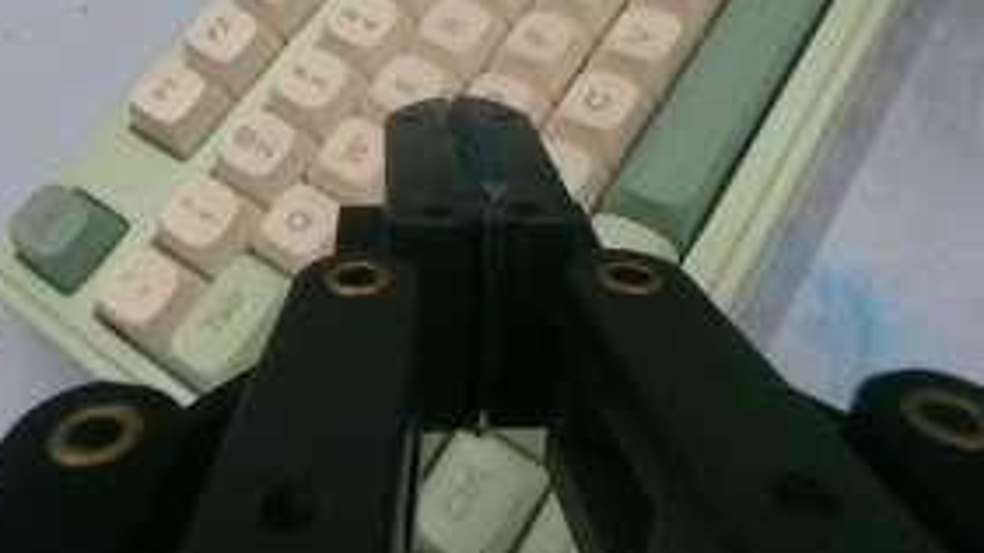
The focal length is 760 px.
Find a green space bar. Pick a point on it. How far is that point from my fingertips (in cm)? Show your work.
Where the fingertips would meet: pixel (444, 181), depth ~ 10.8 cm
Green space bar: pixel (684, 152), depth ~ 14.5 cm
Ahead = object depth - fingertip depth = 14.5 - 10.8 = 3.7 cm
Right of the fingertips ~ 4.8 cm
Down from the fingertips ~ -0.7 cm
Straight-line distance = sqrt(ahead**2 + right**2 + down**2) = sqrt(3.7**2 + 4.8**2 + (-0.7)**2) = 6.1 cm
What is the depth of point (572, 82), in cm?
16.3
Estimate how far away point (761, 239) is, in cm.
14.3
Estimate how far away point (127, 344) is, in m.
0.15
